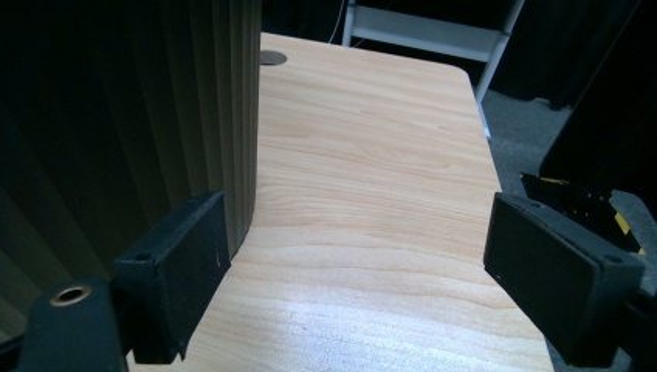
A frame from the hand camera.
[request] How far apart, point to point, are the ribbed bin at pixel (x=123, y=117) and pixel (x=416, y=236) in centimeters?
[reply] 17.6 cm
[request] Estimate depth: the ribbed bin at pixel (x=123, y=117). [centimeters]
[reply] 9.0 cm
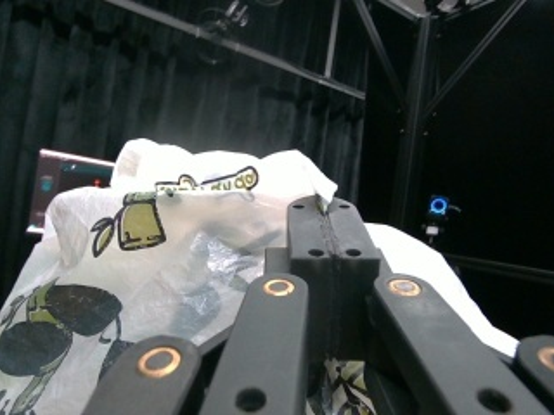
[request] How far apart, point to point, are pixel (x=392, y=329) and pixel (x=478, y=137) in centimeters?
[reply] 152.7 cm
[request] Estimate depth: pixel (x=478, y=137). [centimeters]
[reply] 137.7 cm
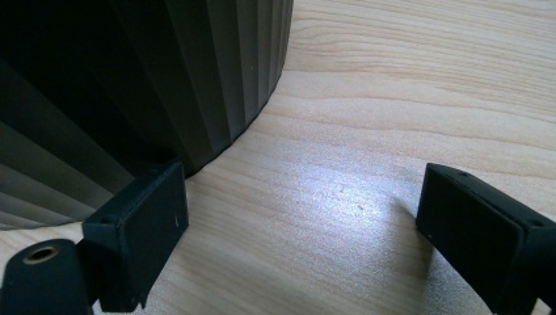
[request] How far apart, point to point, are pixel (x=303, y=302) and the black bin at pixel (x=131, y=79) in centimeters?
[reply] 7.8 cm
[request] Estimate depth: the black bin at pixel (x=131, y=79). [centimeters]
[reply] 5.8 cm
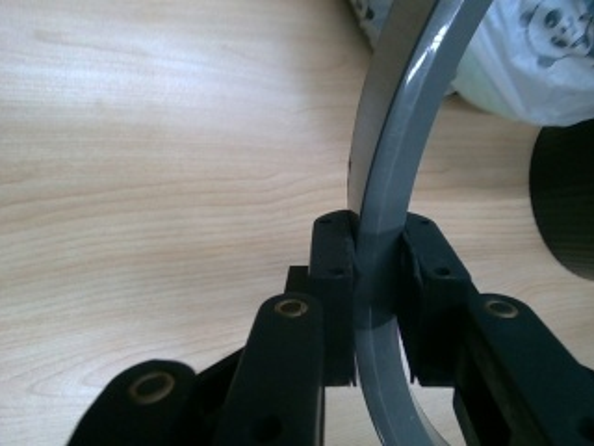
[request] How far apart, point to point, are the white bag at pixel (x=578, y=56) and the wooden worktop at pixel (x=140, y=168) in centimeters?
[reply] 28.5 cm
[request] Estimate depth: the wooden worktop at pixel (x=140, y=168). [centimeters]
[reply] 28.7 cm
